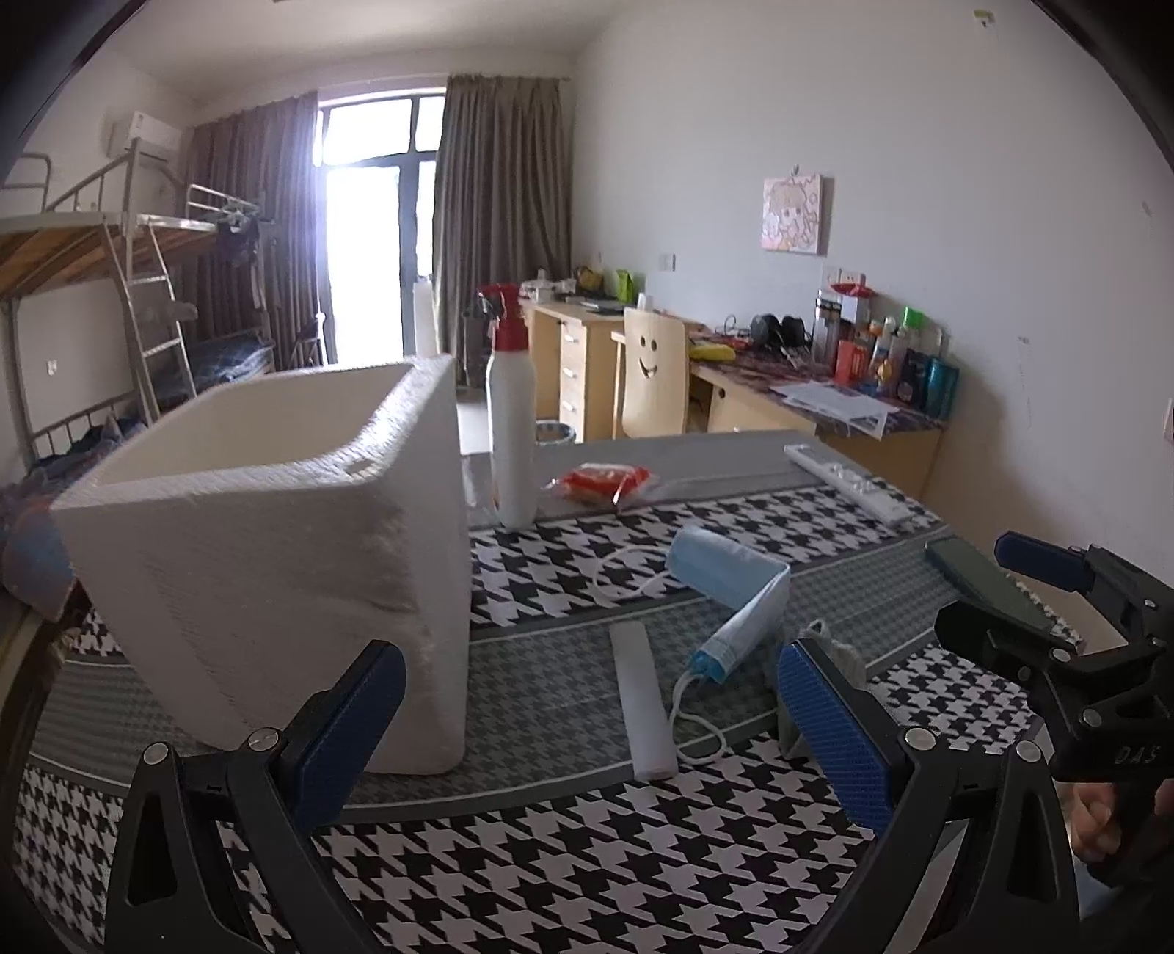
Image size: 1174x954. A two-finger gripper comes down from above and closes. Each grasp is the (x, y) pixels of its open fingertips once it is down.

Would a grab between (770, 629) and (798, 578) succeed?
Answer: No

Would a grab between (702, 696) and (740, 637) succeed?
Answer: No

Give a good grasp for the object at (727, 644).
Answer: [[689, 650], [754, 685]]

